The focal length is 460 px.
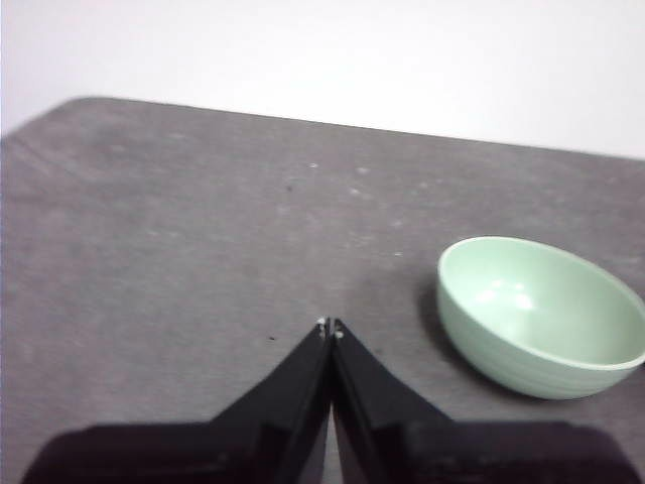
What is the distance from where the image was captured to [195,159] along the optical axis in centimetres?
56.1

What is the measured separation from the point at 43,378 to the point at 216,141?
1.383 feet

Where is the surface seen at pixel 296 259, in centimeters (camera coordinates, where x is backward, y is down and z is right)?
(-40.0, 1.5, -2.9)

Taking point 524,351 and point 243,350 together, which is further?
point 243,350

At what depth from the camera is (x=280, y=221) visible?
457 millimetres

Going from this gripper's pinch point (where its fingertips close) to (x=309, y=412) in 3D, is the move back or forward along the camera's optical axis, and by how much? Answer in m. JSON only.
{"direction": "back", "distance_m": 0.040}

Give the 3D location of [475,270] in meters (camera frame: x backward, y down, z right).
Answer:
(-0.359, 0.022, 0.114)

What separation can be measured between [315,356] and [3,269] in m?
0.330

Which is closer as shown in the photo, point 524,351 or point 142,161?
point 524,351

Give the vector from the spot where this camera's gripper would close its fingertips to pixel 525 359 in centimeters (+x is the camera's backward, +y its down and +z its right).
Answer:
(-12.8, 3.9, 11.1)

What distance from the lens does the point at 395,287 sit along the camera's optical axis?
1.265 ft

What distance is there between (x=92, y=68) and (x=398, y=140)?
491 millimetres

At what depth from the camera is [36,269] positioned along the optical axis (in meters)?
0.341

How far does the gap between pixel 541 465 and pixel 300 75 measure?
74.3cm

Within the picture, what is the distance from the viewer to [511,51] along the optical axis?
724 millimetres

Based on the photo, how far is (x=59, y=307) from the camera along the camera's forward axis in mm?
311

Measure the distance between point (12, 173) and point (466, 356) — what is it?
46.7cm

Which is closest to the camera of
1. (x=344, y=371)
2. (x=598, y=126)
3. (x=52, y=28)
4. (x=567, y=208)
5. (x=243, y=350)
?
(x=344, y=371)

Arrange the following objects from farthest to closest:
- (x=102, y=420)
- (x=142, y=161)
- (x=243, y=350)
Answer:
(x=142, y=161) > (x=243, y=350) > (x=102, y=420)

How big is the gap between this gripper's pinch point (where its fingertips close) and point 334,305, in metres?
0.221

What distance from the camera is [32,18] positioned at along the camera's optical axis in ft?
2.211

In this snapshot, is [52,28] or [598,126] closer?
[52,28]

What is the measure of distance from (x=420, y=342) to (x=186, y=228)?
233 mm

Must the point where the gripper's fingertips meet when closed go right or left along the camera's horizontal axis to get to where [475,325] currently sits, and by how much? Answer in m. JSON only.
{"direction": "right", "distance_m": 0.087}

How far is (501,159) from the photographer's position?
726 mm

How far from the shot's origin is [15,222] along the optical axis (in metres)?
0.392

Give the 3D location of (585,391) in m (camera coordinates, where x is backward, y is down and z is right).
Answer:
(-0.268, 0.087, 0.149)
